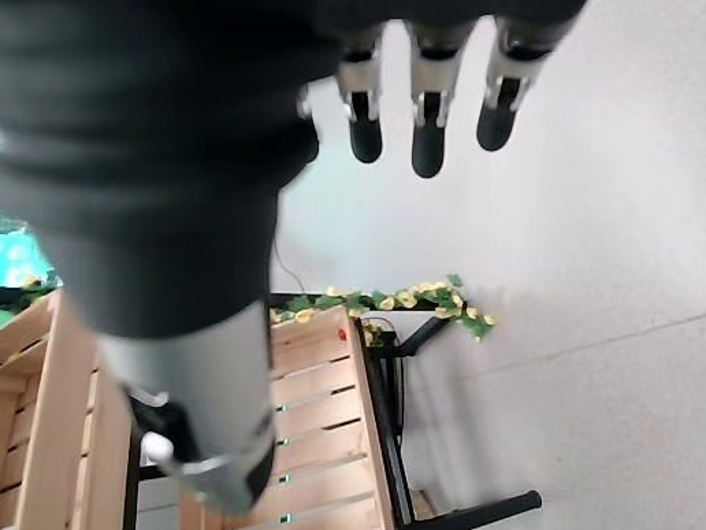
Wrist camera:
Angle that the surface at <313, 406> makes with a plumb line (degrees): 56 deg
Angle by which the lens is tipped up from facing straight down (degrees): 63 deg
